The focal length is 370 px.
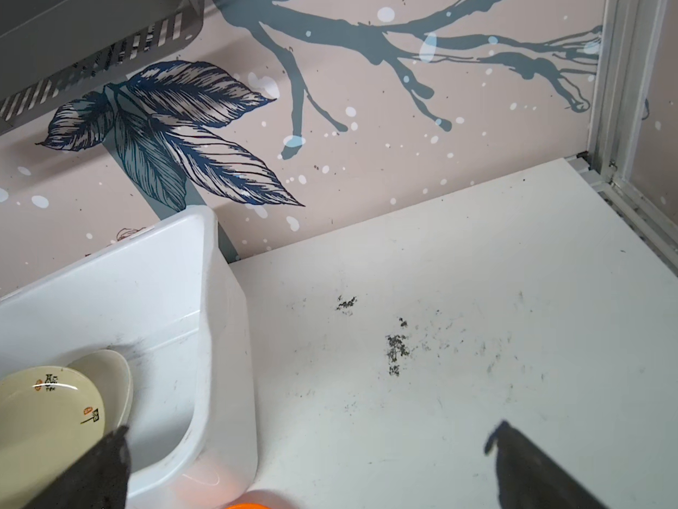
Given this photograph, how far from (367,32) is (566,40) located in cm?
23.7

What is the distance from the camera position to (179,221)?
0.462 meters

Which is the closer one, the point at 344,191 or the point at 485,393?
the point at 485,393

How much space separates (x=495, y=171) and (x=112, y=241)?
623 mm

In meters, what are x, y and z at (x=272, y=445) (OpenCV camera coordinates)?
(-0.073, 0.190, 0.397)

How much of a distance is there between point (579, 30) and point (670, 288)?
28.4 centimetres

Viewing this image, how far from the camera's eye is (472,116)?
502mm

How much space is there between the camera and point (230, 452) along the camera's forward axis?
32.8cm

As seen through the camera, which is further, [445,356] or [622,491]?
[445,356]

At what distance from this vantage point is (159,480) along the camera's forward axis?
0.820 ft

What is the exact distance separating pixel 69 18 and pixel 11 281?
23.56 inches

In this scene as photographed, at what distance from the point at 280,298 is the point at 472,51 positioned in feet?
1.273

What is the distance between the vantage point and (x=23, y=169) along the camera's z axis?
1.632ft

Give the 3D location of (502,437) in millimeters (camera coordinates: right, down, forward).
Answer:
(40, 42, 96)

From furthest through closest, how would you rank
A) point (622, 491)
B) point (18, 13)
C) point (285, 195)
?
point (285, 195) → point (18, 13) → point (622, 491)

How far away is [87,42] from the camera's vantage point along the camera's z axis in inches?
10.14

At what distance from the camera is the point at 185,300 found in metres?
0.525

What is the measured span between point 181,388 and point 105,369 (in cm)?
12.8

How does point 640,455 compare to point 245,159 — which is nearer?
point 640,455

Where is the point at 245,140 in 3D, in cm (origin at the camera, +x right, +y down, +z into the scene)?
(-13.3, -15.1, 50.0)

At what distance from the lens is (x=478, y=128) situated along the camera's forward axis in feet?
1.684

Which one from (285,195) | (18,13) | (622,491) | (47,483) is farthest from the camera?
(285,195)

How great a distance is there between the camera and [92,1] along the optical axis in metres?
0.236
